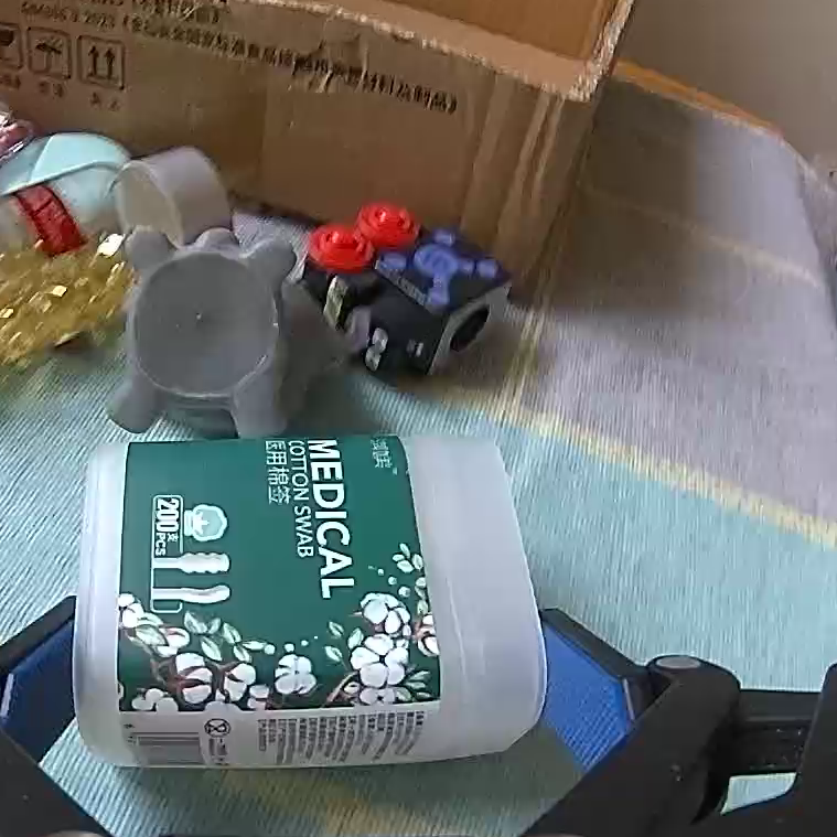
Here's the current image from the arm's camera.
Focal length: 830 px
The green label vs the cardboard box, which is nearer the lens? the green label
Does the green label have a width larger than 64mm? nope
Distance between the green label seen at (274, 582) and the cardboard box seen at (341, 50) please 175mm
